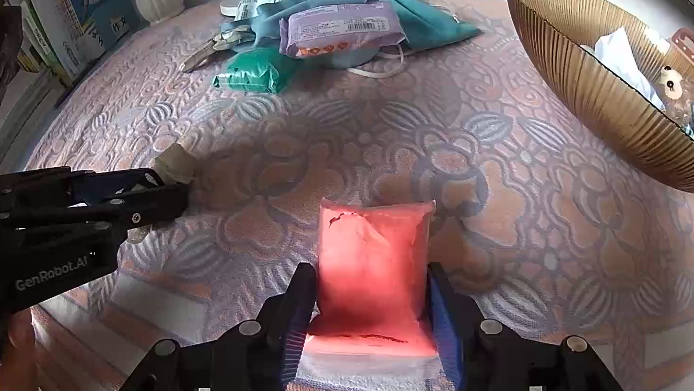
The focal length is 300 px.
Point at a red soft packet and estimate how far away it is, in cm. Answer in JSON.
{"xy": [371, 252], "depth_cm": 10.4}
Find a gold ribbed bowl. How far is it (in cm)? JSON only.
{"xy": [555, 16], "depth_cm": 21.6}
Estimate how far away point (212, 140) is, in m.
0.174
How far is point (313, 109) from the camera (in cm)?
18.4
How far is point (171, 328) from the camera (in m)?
0.108
